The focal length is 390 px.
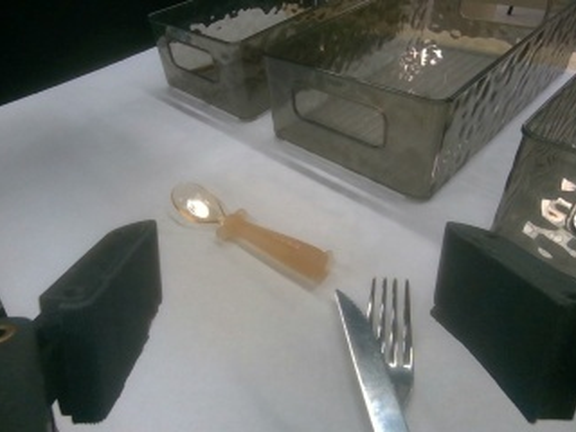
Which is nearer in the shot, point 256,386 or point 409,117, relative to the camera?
point 256,386

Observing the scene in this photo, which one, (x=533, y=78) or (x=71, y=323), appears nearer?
(x=71, y=323)

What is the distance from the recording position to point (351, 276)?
0.775ft

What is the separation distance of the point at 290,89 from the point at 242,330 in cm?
18.4

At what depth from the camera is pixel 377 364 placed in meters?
0.19

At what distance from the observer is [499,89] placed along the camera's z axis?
0.28 meters

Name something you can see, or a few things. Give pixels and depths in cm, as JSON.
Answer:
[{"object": "knife", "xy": [371, 369], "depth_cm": 18.9}, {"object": "small spoon", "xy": [256, 236], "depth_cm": 25.6}, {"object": "fork", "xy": [391, 328], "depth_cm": 20.9}]

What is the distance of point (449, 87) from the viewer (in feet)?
1.27

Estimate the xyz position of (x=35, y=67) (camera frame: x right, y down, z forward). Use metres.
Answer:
(-0.702, -0.413, 1.033)

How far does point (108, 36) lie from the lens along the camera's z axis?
3.536ft

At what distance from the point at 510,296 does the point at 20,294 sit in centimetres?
27.8

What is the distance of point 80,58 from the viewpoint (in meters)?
1.07

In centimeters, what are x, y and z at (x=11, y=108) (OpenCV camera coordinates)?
(-33.9, -13.2, 45.4)

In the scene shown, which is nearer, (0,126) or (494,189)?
(494,189)

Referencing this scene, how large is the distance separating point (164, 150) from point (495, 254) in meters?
0.32

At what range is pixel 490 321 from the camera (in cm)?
8.4

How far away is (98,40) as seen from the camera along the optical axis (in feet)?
3.51

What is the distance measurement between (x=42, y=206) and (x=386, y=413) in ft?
0.98
